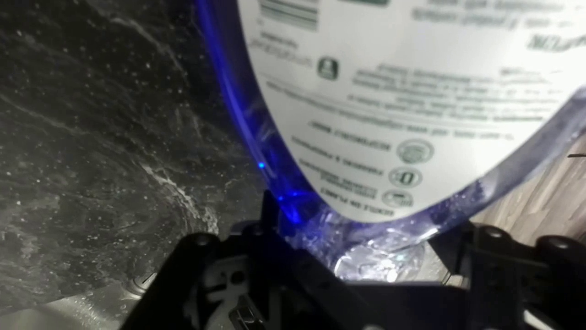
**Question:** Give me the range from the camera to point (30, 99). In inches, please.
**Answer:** 5.2 in

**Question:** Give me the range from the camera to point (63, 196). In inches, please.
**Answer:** 6.7 in

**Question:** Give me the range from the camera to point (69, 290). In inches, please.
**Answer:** 9.1 in

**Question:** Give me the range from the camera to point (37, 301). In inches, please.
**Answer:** 9.1 in

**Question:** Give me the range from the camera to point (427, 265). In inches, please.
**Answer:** 12.5 in

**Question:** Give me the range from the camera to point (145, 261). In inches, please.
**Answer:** 8.8 in

